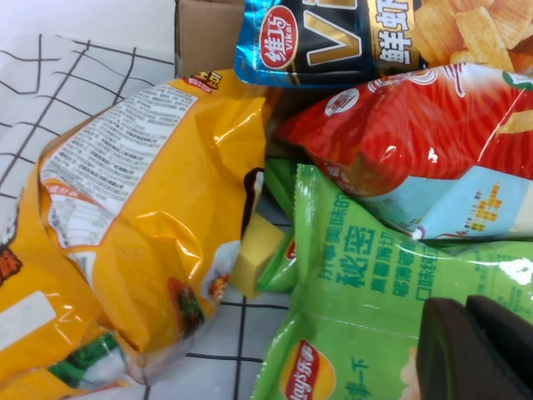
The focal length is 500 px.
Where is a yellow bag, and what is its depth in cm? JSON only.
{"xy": [121, 239], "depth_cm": 21.8}
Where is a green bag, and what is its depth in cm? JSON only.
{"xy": [345, 343], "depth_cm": 24.4}
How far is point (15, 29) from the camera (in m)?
0.55
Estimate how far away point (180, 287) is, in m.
0.23
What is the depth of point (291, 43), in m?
0.28
